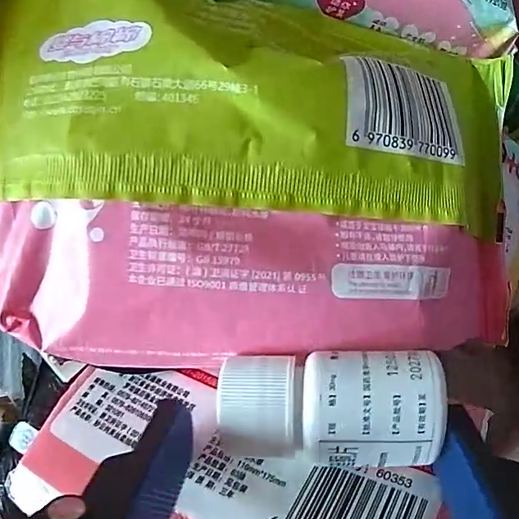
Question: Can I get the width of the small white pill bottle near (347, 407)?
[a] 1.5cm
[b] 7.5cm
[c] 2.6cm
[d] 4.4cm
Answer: c

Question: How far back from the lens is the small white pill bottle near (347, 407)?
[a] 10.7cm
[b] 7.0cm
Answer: a

